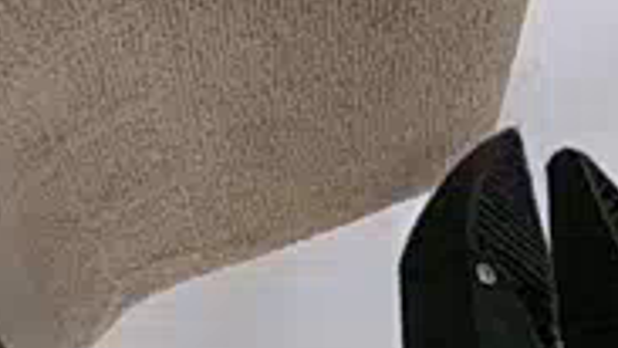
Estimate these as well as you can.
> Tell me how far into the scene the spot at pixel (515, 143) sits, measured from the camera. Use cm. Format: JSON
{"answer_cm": 21.9}
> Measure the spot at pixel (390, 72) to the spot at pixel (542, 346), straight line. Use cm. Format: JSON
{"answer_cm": 8.9}
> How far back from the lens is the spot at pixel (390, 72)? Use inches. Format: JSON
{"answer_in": 9.0}
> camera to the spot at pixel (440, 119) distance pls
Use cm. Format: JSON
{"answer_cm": 24.9}
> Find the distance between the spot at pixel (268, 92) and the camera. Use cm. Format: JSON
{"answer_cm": 22.0}
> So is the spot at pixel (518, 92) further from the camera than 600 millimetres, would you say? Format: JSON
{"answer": false}
